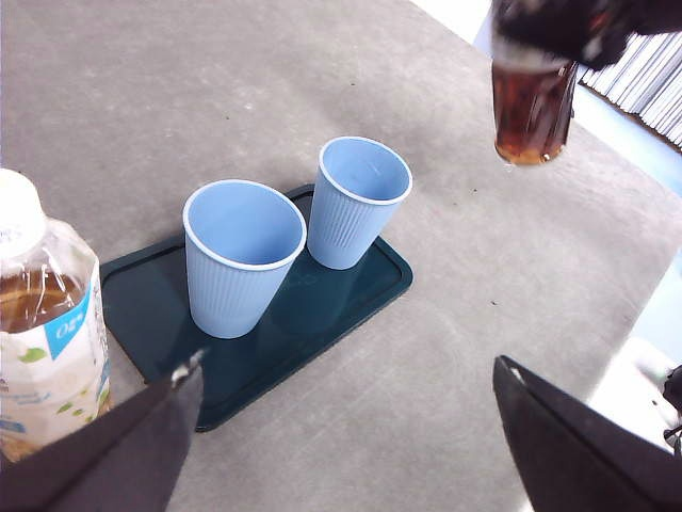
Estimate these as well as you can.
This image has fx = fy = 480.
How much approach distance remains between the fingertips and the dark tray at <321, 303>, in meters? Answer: 0.295 m
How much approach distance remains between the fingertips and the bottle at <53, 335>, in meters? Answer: 0.069 m
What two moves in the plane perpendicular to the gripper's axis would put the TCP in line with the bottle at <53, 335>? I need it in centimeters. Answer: left: 12.1 cm; down: 2.8 cm
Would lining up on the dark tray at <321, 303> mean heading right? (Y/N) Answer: N
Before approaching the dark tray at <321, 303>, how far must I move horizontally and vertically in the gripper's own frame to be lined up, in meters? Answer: left: 0.027 m; down: 0.125 m
